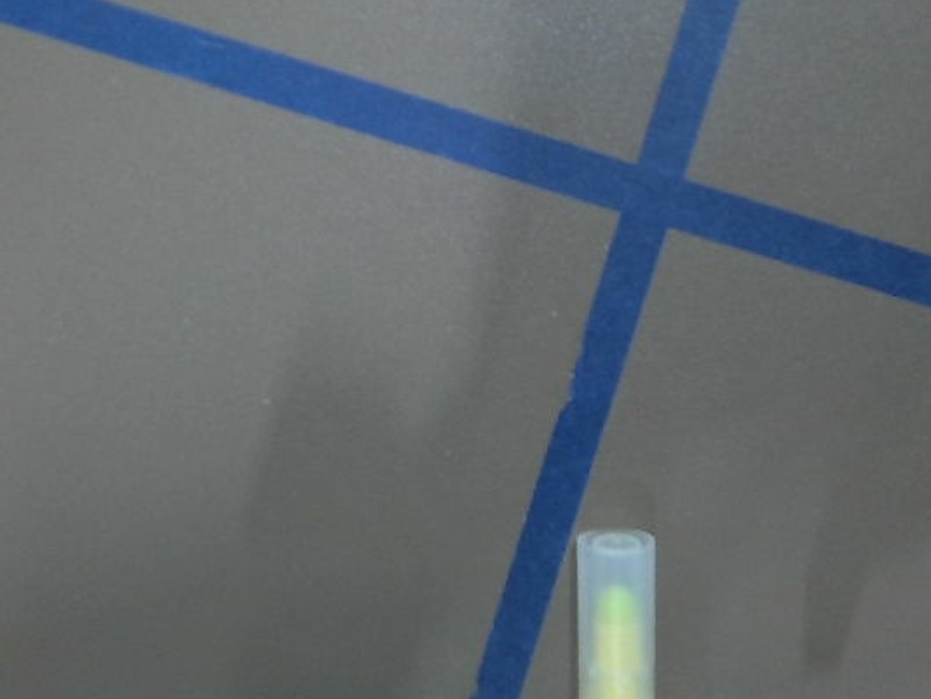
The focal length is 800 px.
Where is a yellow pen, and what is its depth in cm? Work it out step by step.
Position in the image: (614, 556)
Edge pixels: (579, 650), (652, 650)
Size in the image = 652 - 579 = 73 px
Actual size ≈ 1.5 cm
Distance = focal length * actual size / size in the image = 800 * 1.5 / 73 = 16.4 cm
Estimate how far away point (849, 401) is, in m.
0.17
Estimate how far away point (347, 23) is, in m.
0.16
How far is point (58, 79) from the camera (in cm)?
16.1
